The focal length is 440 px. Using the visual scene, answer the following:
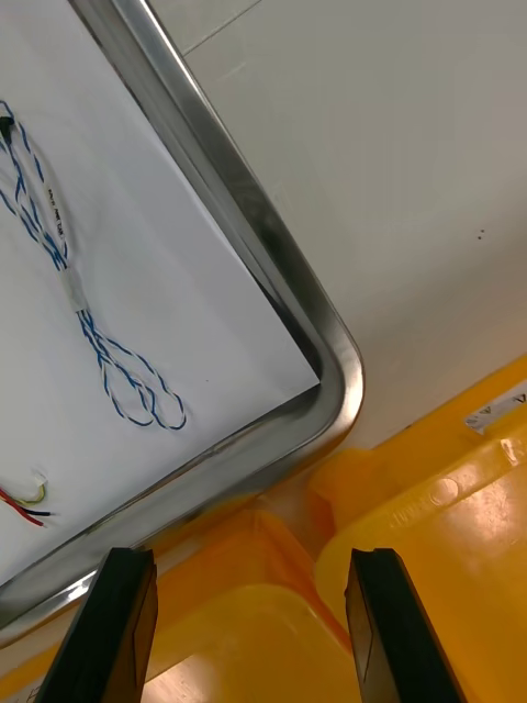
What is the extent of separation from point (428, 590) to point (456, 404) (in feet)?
0.391

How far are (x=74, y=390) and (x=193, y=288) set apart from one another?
79mm

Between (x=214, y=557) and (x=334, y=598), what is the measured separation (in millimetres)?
69

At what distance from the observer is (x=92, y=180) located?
19.4cm

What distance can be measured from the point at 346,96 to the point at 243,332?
0.117 metres

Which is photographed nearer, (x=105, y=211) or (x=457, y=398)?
(x=105, y=211)

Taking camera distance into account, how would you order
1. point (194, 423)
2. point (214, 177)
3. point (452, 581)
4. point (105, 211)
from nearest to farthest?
point (214, 177) < point (105, 211) < point (194, 423) < point (452, 581)

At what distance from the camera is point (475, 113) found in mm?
199

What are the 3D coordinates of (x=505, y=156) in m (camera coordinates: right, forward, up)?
(0.120, 0.204, 0.093)

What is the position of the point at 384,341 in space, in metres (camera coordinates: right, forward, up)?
(0.067, 0.222, 0.005)

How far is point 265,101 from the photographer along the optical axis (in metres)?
0.192

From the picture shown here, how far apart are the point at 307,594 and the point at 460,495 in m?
0.074

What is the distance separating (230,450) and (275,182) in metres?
0.132

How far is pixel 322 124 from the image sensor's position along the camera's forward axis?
196 millimetres

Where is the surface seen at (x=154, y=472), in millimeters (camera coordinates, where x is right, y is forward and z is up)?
(-52, 227, -64)

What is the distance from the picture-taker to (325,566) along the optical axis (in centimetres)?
17.0

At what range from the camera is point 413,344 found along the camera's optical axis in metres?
0.223

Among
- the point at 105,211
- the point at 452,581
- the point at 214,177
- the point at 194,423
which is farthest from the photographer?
the point at 452,581

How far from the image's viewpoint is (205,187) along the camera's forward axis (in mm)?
193

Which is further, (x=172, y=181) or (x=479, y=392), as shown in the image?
(x=479, y=392)

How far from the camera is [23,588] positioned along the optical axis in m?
0.225

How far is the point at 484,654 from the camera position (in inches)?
10.63

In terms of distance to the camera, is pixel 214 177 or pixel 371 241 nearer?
pixel 214 177
